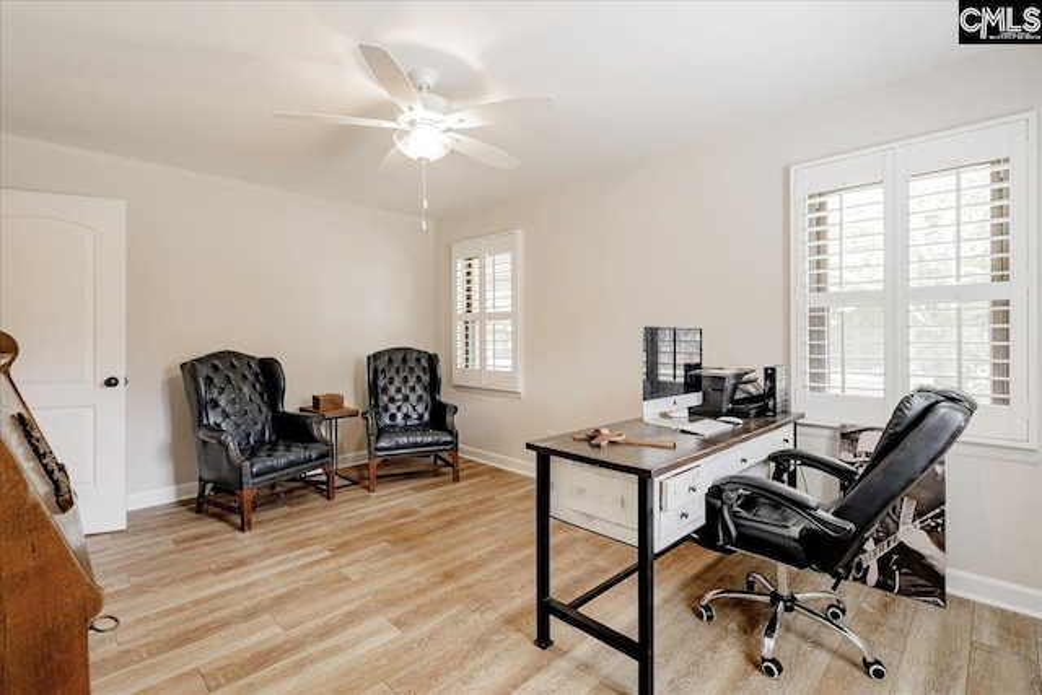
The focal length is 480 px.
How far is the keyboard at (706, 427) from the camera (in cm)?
229.1
